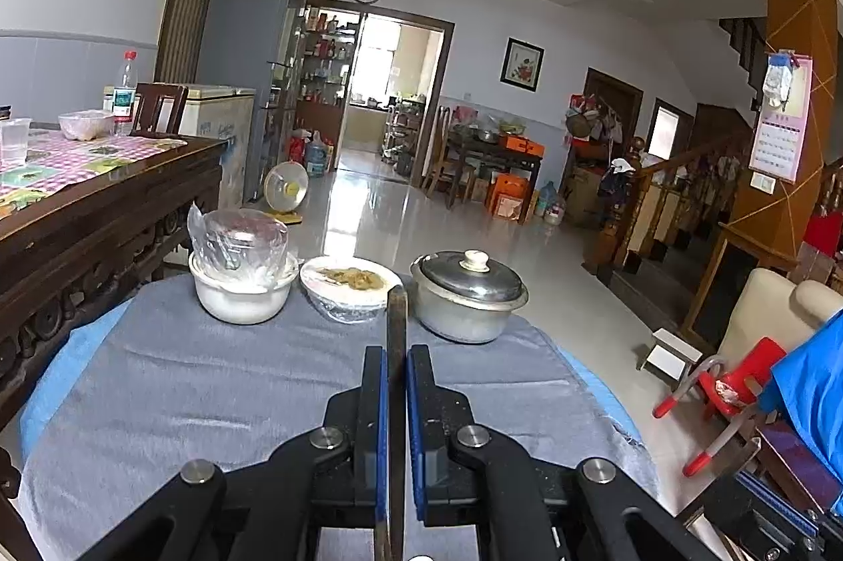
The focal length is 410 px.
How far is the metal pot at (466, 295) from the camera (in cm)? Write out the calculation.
Real span ≈ 16.5 cm
Edge pixels: (467, 250), (472, 343)
Apparent span = √((472 - 467)² + (343 - 250)²) = 93 px
Depth = focal length · real span / apparent span = 410 · 16.5 / 93 = 72.7 cm
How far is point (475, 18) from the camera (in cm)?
426.4
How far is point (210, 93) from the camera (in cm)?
169.5
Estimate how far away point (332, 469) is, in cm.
7.6
